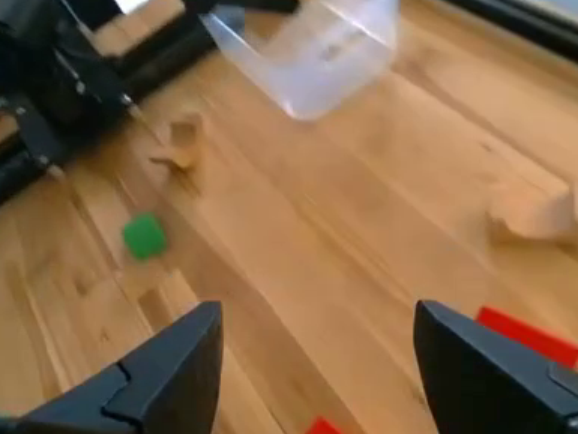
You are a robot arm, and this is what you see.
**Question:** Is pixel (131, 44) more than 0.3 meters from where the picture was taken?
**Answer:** Yes

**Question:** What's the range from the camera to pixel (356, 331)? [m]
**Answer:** 0.345 meters

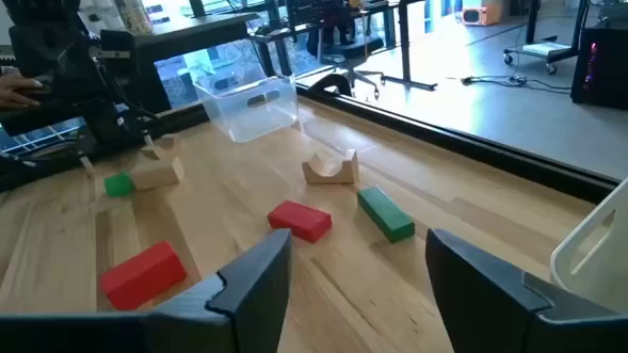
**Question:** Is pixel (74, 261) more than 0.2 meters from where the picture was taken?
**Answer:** Yes

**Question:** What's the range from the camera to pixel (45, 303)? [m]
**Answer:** 0.331 meters

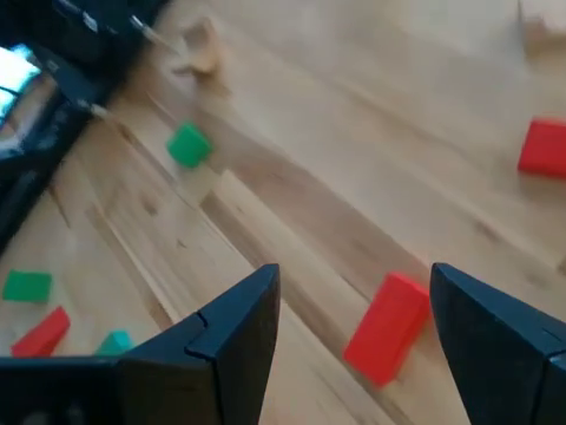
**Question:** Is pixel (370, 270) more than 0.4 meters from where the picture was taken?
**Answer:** No

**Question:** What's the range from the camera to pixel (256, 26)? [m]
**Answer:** 0.376 meters

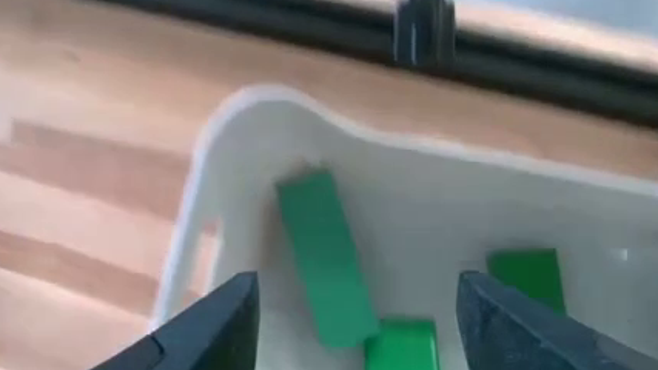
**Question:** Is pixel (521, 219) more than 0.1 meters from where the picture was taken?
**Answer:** Yes

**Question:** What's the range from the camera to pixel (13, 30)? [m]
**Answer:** 0.264 meters

